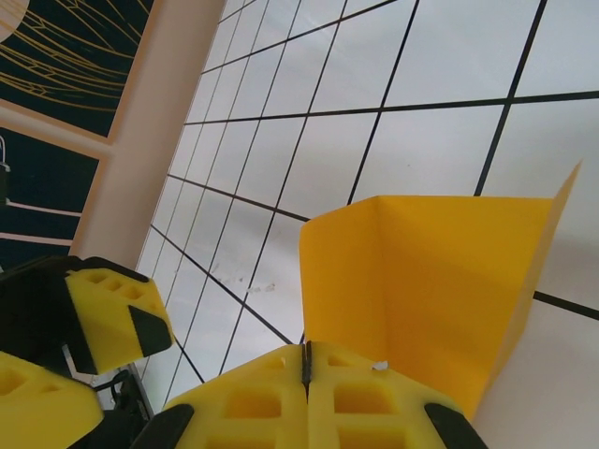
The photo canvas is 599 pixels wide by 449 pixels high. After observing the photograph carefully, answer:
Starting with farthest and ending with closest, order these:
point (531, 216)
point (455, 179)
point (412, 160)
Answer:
point (412, 160)
point (455, 179)
point (531, 216)

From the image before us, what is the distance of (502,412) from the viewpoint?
17.2 centimetres

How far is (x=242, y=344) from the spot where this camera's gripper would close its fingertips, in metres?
0.280

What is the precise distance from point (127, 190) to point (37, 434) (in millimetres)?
640

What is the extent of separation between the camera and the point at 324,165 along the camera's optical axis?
1.072 feet

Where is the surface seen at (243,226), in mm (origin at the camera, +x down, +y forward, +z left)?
(-2, 414, 62)

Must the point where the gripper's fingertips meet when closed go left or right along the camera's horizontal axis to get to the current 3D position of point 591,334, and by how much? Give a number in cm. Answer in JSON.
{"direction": "right", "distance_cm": 12.1}

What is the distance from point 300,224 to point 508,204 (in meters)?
0.220

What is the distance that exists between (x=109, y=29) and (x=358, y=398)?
770 mm

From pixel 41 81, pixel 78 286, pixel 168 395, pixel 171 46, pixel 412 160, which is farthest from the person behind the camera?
pixel 171 46

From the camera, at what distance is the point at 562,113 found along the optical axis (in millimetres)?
184

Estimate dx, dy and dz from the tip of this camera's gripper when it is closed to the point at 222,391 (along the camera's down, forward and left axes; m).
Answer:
(-0.004, -0.026, 0.016)

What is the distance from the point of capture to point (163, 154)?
0.717 metres

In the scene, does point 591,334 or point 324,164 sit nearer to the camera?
point 591,334

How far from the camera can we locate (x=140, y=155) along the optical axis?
700 millimetres

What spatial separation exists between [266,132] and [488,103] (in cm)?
26.2

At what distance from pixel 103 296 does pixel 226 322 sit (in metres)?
0.224

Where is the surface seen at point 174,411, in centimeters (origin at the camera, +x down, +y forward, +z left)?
(3.0, 6.1, 2.1)

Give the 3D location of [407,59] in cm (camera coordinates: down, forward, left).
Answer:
(-12.8, 27.9, -8.2)

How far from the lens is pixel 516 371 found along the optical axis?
0.172 meters

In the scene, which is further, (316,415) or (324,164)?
(324,164)

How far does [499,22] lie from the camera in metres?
0.225

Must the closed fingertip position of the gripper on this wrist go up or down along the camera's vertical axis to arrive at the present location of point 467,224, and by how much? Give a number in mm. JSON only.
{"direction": "up", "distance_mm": 36}

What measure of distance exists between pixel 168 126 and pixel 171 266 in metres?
0.304

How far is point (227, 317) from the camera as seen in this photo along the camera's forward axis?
0.390 m

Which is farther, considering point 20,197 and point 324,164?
point 20,197

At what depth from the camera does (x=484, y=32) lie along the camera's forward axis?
232mm
